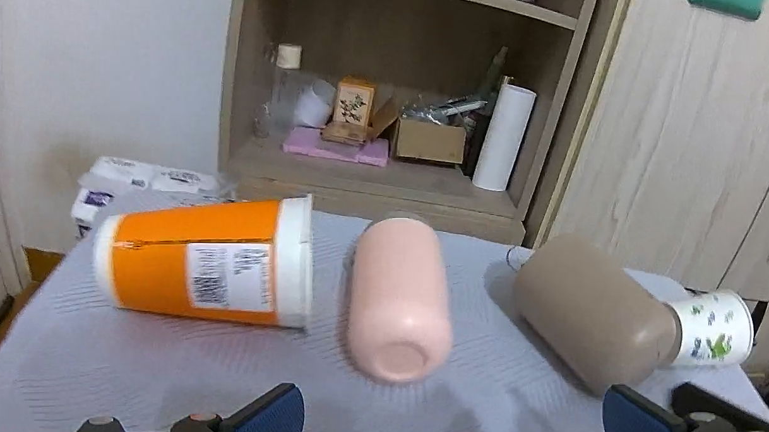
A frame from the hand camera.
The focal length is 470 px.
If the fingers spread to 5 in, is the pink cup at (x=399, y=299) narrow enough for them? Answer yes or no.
yes
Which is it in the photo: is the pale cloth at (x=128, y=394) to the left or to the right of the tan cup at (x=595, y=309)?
left
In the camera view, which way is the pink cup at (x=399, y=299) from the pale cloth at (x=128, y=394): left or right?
right
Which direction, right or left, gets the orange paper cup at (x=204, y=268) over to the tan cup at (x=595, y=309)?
right
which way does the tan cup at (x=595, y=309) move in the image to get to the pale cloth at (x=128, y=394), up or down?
down
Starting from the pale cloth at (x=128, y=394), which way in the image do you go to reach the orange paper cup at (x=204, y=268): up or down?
up
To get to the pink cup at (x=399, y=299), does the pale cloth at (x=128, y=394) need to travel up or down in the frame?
up
